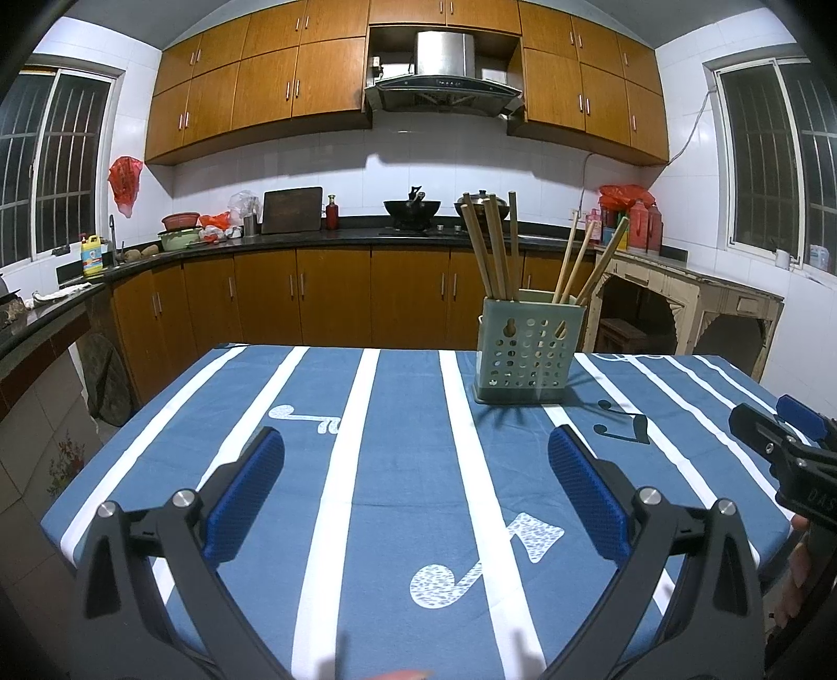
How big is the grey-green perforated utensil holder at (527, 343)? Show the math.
True span ≈ 16.0 cm
Opposite edges: (524, 404), (534, 290)
Apparent span = √((534 − 524)² + (404 − 290)²) = 114 px
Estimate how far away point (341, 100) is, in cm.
138.6
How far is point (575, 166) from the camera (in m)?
1.855
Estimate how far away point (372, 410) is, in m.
0.403
